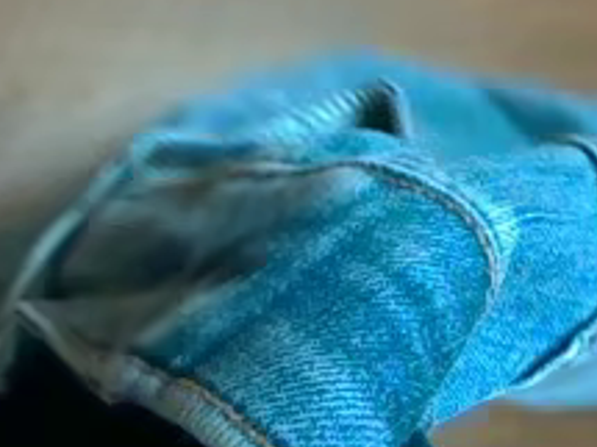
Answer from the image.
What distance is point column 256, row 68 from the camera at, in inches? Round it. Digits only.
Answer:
20
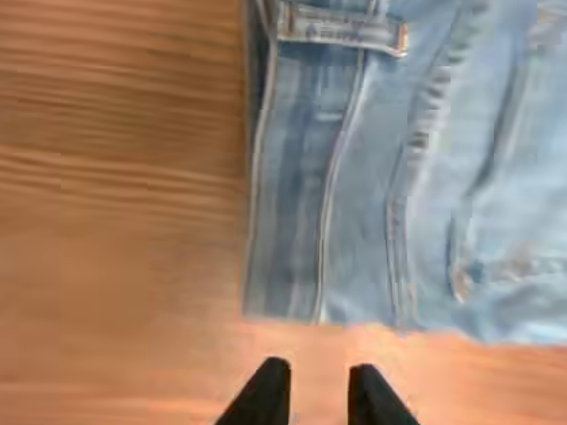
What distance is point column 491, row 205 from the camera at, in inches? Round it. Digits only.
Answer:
8
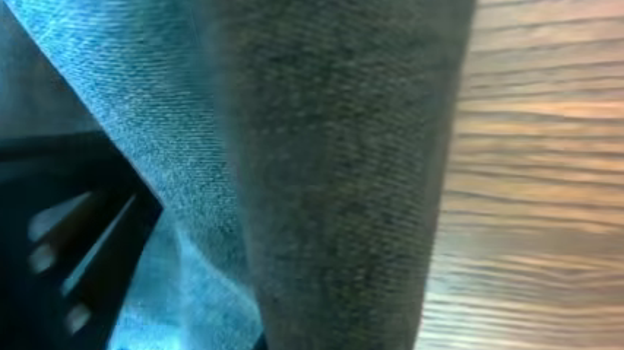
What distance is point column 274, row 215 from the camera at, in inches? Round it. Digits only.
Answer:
3
